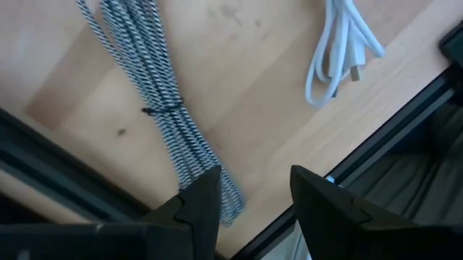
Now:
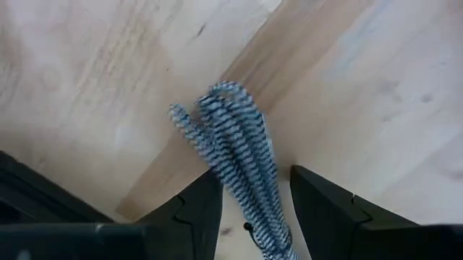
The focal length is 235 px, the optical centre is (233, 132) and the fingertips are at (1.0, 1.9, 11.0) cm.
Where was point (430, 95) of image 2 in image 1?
[260, 21]
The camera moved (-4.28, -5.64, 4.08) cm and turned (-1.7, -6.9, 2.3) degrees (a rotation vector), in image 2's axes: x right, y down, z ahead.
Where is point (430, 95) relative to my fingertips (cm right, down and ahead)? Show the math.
Same point in image 1: (260, 21)
Lens distortion: small
With the camera's turn undone = (260, 21) rotated by (1.7, 6.9, -2.3) degrees = (285, 8)
Shift in x = 285 - 430 = -145 px
Pixels from centre = 285 - 233 = 52 px
Depth = (focal length * move right - pixels from centre * move ahead) / shift = (235 * (-4.28) - 52 * 4.08) / (-145) = (-1005.8 - 212.16) / (-145) = -1217.96 / (-145) = 8.4 cm
Right of the camera = (x - centre x) * depth / focal length = (430 - 233) * 8.4 / 235 = 7.0 cm
Down from the camera = (y - centre y) * depth / focal length = (95 - 132) * 8.4 / 235 = -1.3 cm
Offset = (right, down, depth) - fingertips = (7.0, -1.3, 8.4) - (1.0, 1.9, 11.0) = (6.0, -3.2, -2.6) cm
Between the fingers? no
